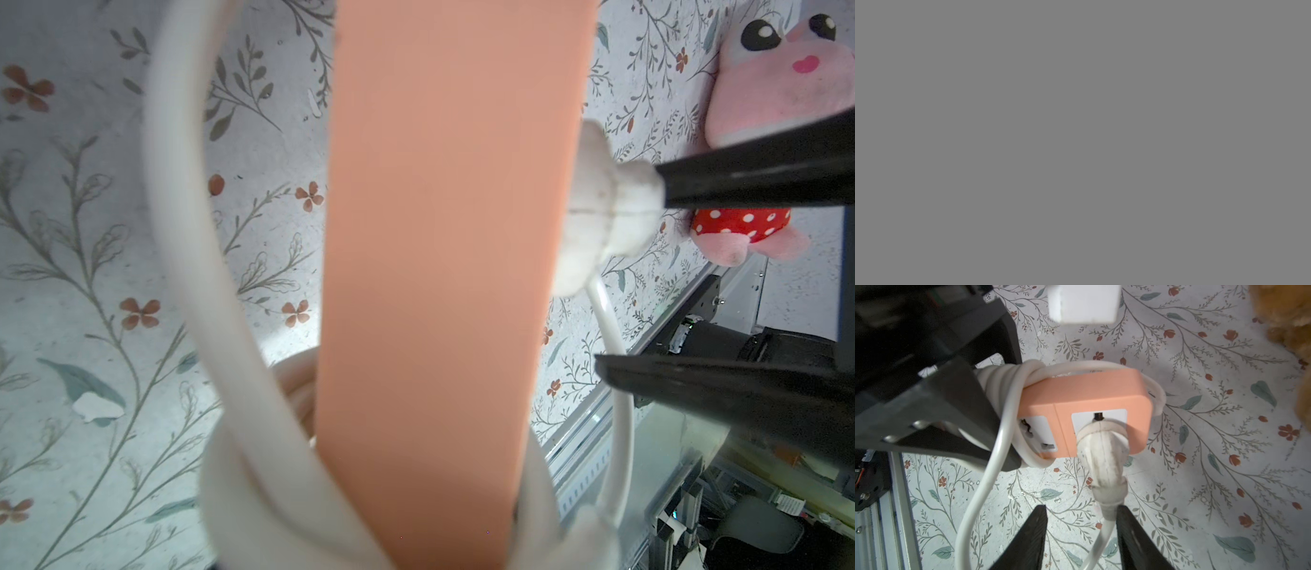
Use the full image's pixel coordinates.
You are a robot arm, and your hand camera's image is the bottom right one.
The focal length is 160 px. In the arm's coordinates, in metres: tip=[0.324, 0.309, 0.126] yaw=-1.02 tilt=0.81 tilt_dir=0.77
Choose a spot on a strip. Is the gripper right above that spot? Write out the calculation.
Strip: at (1089, 393)
Spot straight below the gripper: (1101, 498)
Error right in the image ~ 0.009 m, after correcting for the viewing angle (in raw pixels, the point is left of the landing spot)
Error up in the image ~ 0.063 m
Image right, in the arm's axes = (cos(yaw), sin(yaw)) = (cos(-1.02), sin(-1.02)) = (0.523, -0.852)
Image up, in the arm's axes = (-sin(yaw), cos(yaw)) = (0.852, 0.523)
Move = error right * image right + error up * image up = 0.009 * (0.523, -0.852) + 0.063 * (0.852, 0.523) = (0.058, 0.025) m
New position = tip + move = (0.324, 0.309) + (0.058, 0.025) = (0.382, 0.334) m
Length of the move = sqrt(0.058**2 + 0.025**2) = 0.063 m
Lined up (within 0.02 m)? 0.063 >= 0.02, so no
